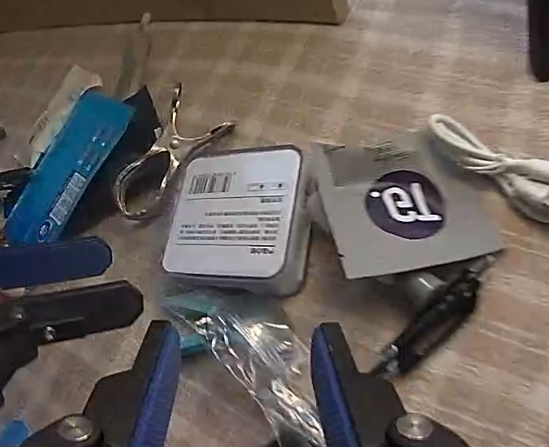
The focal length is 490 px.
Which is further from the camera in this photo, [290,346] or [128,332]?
[128,332]

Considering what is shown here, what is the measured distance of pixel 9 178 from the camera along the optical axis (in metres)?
0.324

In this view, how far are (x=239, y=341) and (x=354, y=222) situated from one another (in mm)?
68

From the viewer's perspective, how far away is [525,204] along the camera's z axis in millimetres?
196

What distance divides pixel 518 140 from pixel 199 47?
22.9cm

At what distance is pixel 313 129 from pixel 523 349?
6.20 inches

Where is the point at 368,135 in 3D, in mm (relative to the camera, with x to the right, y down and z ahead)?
(49, -45, 250)

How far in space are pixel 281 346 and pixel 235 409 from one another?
0.143 ft

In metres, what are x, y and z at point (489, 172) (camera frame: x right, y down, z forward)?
(0.097, -0.022, 0.206)

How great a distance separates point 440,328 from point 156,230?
167mm

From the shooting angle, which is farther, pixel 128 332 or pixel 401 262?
pixel 128 332

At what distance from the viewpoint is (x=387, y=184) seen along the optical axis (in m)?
0.214

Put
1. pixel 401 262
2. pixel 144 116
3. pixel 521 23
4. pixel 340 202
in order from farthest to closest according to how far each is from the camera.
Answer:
1. pixel 144 116
2. pixel 521 23
3. pixel 340 202
4. pixel 401 262

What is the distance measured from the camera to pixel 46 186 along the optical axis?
30.8cm

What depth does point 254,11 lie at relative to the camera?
12.59 inches

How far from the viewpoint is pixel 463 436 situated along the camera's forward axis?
0.171 m

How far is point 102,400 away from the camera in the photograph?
0.290 feet

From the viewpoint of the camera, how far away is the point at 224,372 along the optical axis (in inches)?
8.82

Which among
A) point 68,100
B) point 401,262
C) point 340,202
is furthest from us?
point 68,100

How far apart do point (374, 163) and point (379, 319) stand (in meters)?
0.069

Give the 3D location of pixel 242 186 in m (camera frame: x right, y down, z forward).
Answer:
(-0.015, -0.018, 0.235)

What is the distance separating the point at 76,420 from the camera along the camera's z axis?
0.078 meters

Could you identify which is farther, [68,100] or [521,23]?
[68,100]
